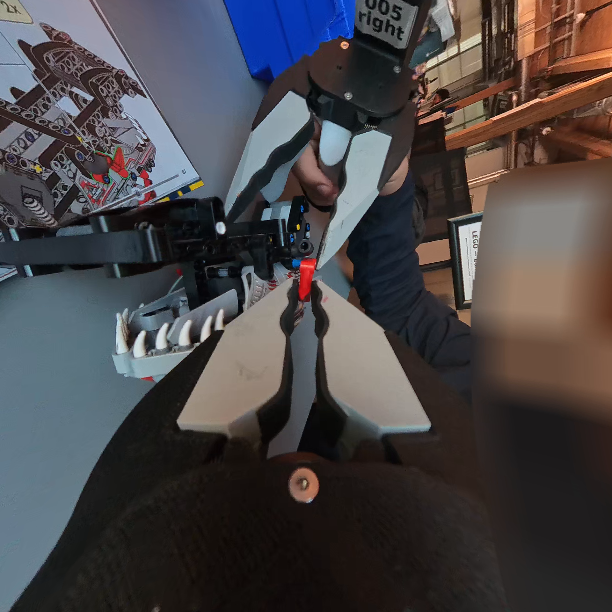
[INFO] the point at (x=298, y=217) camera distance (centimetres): 18.7
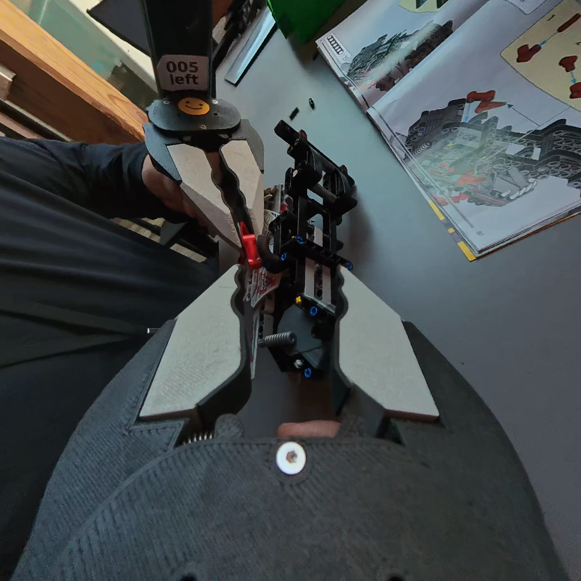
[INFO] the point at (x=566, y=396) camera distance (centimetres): 11.1
